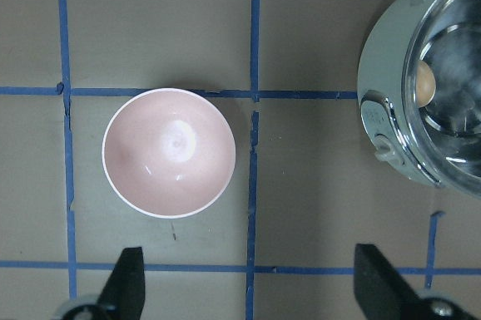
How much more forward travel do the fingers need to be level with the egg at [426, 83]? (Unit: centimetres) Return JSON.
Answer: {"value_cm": 26}
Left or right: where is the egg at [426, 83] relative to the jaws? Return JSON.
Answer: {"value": "right"}
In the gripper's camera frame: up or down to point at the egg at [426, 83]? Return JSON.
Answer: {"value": "up"}
